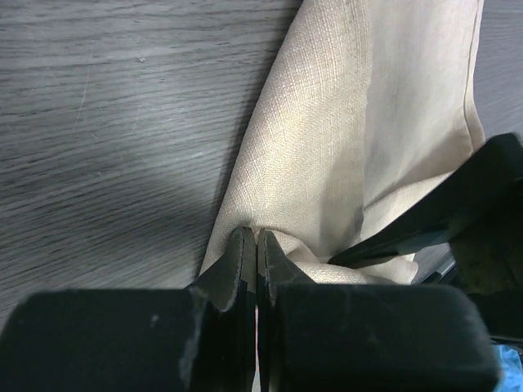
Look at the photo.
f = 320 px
**In a straight line, how far is the cloth located at (364, 120) from the fingertips?**
0.084 meters

